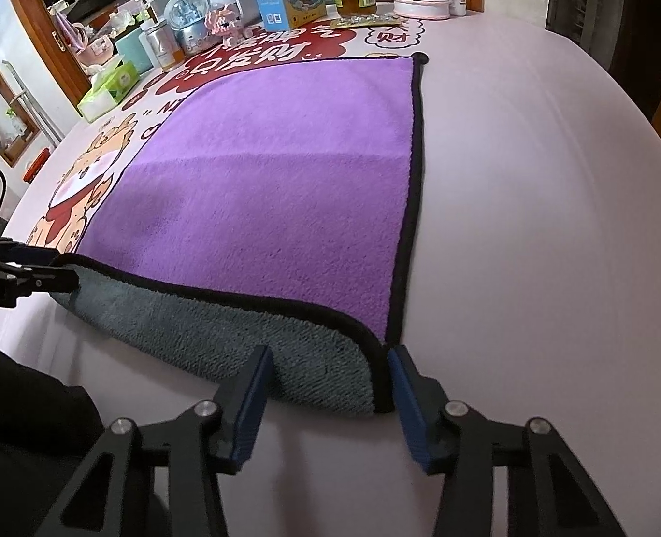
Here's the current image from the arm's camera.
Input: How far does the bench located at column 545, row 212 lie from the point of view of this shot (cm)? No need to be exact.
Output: 15
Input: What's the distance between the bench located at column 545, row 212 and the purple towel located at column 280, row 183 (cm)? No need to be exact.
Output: 18
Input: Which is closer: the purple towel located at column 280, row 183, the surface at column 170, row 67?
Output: purple towel located at column 280, row 183
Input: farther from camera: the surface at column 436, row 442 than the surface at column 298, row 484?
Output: No.
